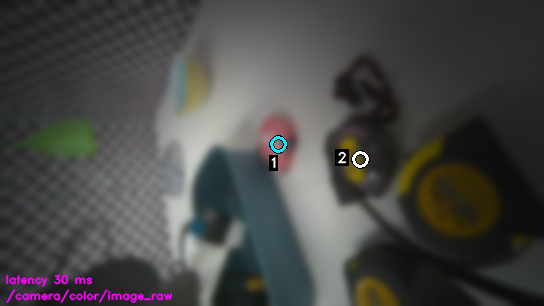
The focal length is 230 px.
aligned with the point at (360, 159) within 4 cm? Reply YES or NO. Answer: NO
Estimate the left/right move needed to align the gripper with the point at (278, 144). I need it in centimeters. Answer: For the point at (278, 144): 1.8 cm left.
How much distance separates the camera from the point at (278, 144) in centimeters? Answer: Estimated at 27.0 cm.
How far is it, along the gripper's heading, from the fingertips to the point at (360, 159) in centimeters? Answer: Roughly 8.9 cm.
